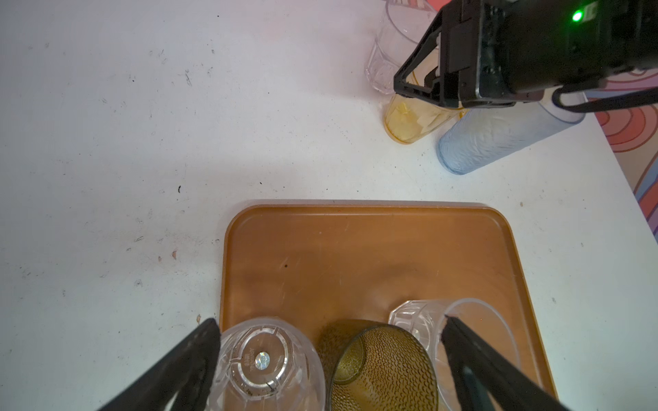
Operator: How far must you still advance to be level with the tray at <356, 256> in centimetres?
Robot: Approximately 15.3 centimetres.
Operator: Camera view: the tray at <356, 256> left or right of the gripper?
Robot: Right, as far as I can tell.
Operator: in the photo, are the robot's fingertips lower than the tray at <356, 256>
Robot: Yes.
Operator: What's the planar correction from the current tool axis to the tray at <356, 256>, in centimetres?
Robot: Move the gripper 3.2 centimetres to the right and 8.7 centimetres down.
